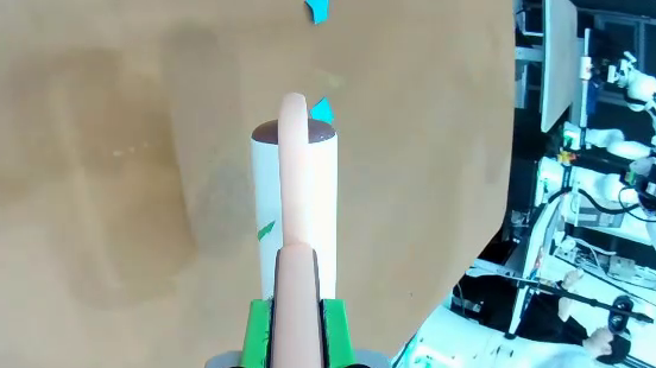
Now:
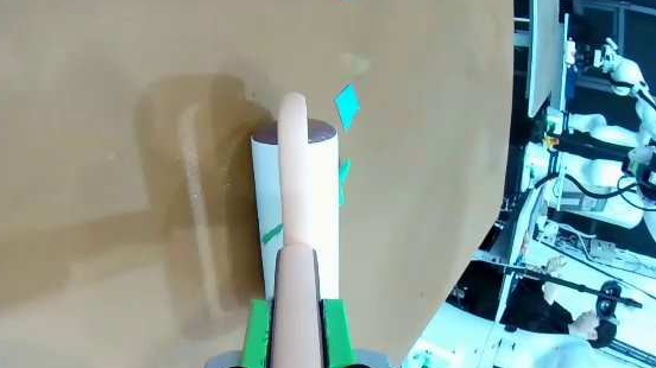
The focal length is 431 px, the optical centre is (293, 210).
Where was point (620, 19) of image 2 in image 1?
[641, 34]
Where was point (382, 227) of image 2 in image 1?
[363, 226]
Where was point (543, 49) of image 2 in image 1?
[558, 64]
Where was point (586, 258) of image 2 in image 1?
[605, 275]
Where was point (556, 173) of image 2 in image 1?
[569, 188]
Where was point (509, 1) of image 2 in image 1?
[511, 17]
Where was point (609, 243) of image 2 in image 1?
[628, 260]
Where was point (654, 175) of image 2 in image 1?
[651, 185]
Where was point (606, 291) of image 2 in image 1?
[618, 306]
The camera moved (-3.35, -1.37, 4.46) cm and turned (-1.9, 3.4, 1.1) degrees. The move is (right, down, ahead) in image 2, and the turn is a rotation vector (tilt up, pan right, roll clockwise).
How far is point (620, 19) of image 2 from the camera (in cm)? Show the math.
Match in image 1: (641, 34)
Lens distortion: too large to triangulate
Depth by eye ~ 305.6 cm
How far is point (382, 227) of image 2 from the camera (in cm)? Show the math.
Match in image 1: (363, 226)
Lens distortion: small
Without the rotation = (363, 226) rotated by (1.9, -3.4, -1.1) degrees = (337, 211)
Disparity in x = 337 - 382 = -45 px
Pixels from centre = 337 - 293 = 44 px
Depth = (focal length * move right - pixels from centre * move ahead) / disparity = (431 * (-3.35) - 44 * 4.46) / (-45) = (-1443.85 - 196.24) / (-45) = -1640.09 / (-45) = 36.4 cm
